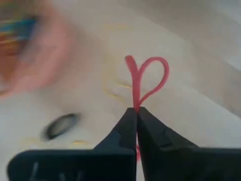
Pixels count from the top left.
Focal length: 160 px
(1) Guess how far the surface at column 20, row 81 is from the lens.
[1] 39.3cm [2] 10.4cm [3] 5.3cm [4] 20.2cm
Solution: [4]
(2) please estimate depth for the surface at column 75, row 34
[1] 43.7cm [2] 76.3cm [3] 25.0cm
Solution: [3]
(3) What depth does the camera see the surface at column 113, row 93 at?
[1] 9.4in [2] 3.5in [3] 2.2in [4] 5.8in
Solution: [1]
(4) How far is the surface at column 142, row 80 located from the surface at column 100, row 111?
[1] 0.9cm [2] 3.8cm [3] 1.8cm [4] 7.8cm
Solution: [4]
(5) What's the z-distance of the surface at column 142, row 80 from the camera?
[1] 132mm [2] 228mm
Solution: [2]
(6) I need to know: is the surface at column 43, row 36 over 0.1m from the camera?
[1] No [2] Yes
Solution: [2]
